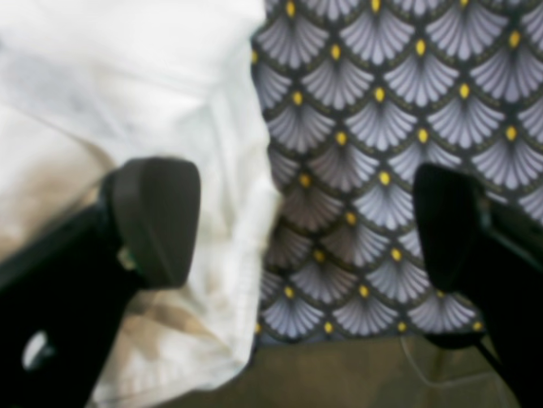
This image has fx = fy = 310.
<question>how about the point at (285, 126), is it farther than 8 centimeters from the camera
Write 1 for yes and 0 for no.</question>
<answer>1</answer>
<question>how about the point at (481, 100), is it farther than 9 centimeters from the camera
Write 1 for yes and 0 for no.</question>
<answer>1</answer>
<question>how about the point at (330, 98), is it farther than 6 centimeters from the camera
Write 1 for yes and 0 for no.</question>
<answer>1</answer>
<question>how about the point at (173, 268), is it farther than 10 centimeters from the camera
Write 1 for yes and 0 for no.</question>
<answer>0</answer>
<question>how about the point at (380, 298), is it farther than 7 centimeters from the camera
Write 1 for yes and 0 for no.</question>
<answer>1</answer>
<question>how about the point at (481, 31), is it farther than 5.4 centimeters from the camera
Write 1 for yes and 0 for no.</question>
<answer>1</answer>
